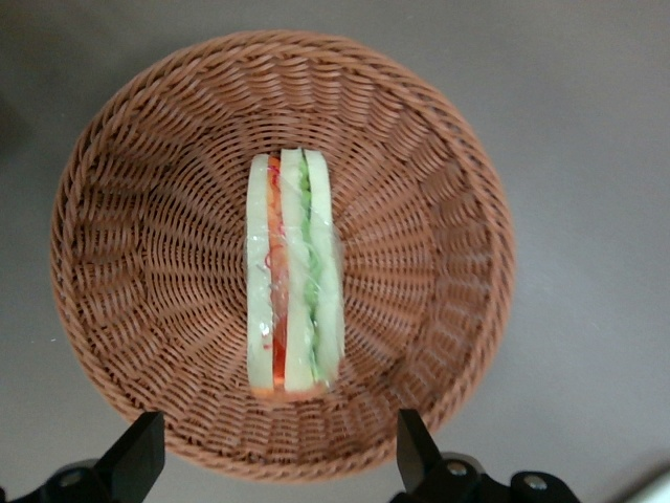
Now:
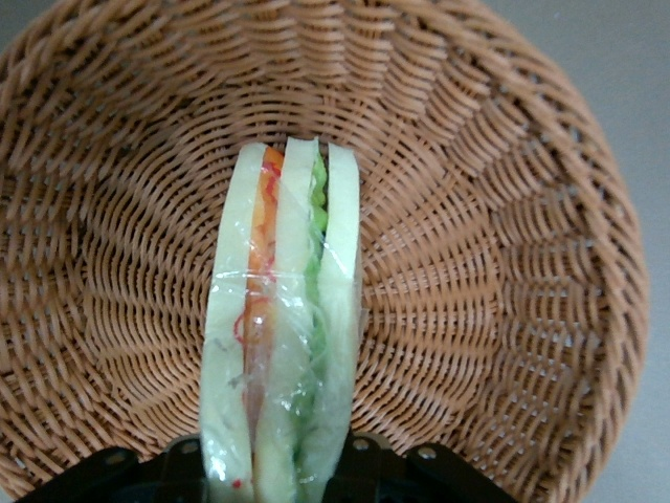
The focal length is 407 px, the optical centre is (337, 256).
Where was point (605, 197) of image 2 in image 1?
[477, 164]
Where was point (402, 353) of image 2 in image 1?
[371, 284]
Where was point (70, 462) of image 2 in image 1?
[151, 387]
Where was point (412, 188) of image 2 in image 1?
[365, 172]
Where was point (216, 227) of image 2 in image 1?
[236, 212]
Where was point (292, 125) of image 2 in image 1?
[281, 138]
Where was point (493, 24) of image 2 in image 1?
[397, 69]
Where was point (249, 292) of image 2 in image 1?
[271, 241]
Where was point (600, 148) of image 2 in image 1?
[469, 135]
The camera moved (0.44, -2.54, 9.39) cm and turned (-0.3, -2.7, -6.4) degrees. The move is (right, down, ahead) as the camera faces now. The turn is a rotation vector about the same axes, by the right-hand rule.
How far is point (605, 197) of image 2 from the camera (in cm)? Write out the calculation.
Match in image 1: (477, 164)
Lens distortion: small
Corrected for the turn = (477, 164) rotated by (0.3, 2.7, 6.4) degrees = (509, 178)
Disparity in x = 509 - 605 = -96 px
Pixels from centre = 509 - 337 = 172 px
Depth = (focal length * move right - pixels from centre * move ahead) / disparity = (407 * 0.44 - 172 * 9.39) / (-96) = (179.08 - 1615.08) / (-96) = -1436 / (-96) = 15.0 cm
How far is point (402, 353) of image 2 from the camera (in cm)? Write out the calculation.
Match in image 1: (371, 284)
Lens distortion: small
Corrected for the turn = (371, 284) rotated by (0.3, 2.7, 6.4) degrees = (387, 287)
Disparity in y = 287 - 353 = -66 px
Pixels from centre = 287 - 256 = 31 px
Depth = (focal length * move down - pixels from centre * move ahead) / disparity = (407 * (-2.54) - 31 * 9.39) / (-66) = (-1033.78 - 291.09) / (-66) = -1324.87 / (-66) = 20.1 cm
